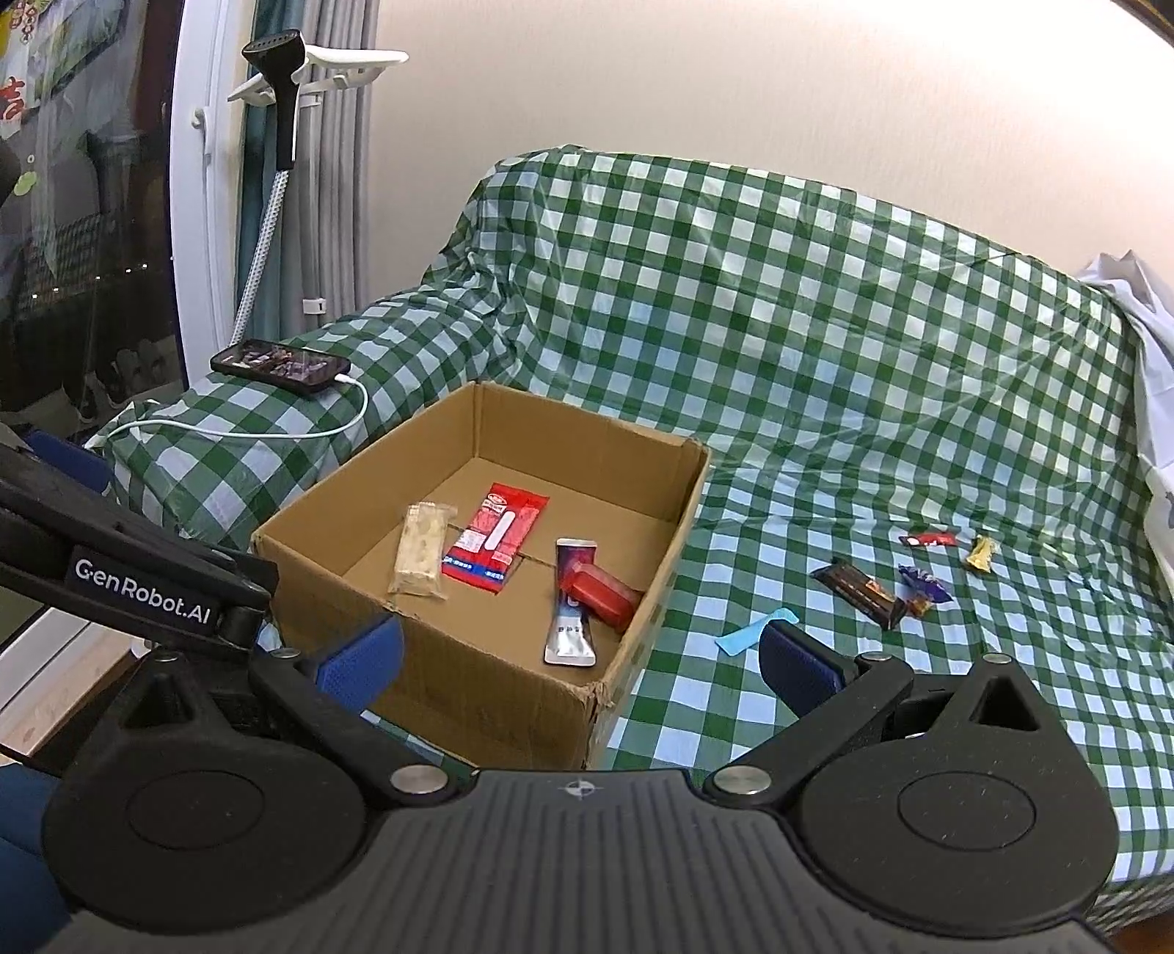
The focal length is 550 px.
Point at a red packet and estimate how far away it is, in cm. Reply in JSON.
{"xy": [483, 555], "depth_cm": 50.2}
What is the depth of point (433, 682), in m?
0.329
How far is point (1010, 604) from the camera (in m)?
0.541
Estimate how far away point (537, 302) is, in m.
0.827
